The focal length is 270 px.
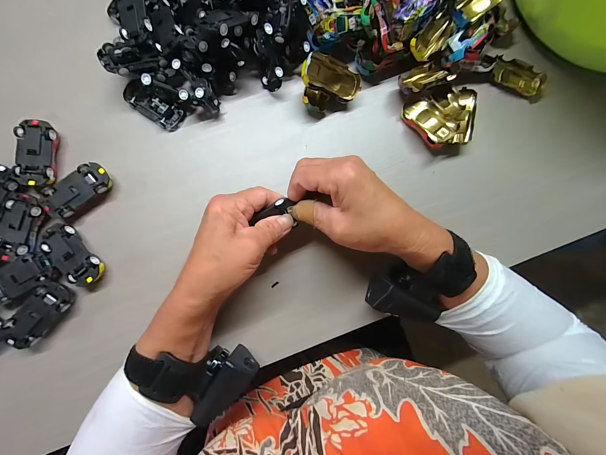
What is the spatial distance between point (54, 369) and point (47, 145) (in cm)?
22.0

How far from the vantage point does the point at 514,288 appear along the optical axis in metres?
0.241

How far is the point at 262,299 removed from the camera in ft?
0.921

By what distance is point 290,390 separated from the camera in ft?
0.997

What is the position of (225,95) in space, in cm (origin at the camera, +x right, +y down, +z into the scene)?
(-8.6, -14.8, 29.8)

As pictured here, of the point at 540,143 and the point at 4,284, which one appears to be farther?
the point at 540,143

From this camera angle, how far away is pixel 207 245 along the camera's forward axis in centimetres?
20.7

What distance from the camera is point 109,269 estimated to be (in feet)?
0.891

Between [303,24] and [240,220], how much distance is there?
0.714ft

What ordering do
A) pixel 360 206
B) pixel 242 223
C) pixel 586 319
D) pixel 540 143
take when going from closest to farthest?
pixel 360 206 → pixel 242 223 → pixel 540 143 → pixel 586 319

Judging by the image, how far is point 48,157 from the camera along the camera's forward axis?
266 millimetres

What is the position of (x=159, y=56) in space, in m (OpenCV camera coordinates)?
(-0.145, -0.173, 0.271)

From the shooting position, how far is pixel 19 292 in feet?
0.822

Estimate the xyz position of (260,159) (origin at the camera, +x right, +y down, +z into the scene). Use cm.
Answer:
(-4.7, -7.6, 29.9)

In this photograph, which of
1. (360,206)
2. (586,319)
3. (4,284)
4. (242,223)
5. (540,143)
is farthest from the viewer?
(586,319)

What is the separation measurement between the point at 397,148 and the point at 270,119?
5.92 inches

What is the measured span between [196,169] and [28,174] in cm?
15.8

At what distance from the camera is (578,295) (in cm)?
126.5

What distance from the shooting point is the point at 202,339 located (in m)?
0.237

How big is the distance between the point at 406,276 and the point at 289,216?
12.2 cm

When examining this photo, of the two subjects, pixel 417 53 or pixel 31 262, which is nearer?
pixel 31 262

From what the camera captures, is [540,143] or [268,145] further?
[540,143]

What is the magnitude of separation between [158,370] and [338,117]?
0.299 m
